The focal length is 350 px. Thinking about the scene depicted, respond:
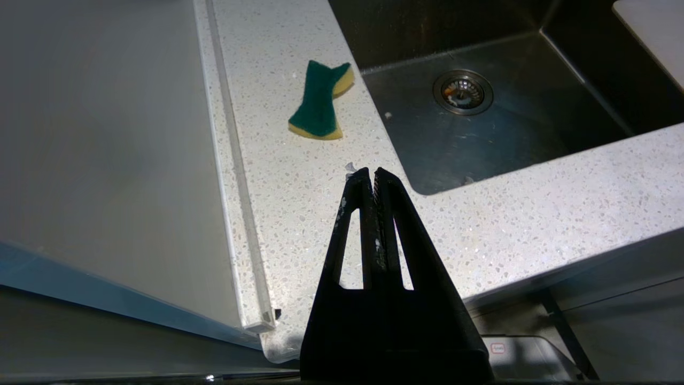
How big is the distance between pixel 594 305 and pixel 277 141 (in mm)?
873

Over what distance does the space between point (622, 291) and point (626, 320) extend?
6.6 centimetres

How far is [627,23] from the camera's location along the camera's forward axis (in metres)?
0.430

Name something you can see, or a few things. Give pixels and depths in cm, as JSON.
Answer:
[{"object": "green-and-yellow sponge", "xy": [319, 101], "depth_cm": 35.3}]

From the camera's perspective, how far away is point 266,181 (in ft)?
1.023

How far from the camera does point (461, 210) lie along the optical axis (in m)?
0.304

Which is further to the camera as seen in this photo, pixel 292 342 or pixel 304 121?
pixel 304 121

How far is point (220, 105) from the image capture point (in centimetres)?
35.0

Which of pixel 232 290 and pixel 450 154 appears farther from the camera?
pixel 450 154

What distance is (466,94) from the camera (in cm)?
66.5

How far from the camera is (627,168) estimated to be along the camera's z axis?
1.095ft

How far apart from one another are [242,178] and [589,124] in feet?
2.054

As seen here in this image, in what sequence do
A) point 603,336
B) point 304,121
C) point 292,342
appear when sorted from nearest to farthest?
point 292,342 → point 304,121 → point 603,336

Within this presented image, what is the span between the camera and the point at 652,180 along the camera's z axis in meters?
0.329

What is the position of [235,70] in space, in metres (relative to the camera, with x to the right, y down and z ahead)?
(-0.118, -0.140, 0.380)

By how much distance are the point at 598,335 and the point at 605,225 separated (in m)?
0.706

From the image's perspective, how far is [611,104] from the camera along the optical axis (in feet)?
2.060

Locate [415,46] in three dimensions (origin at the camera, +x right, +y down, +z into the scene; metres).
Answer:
(0.143, -0.305, 0.696)
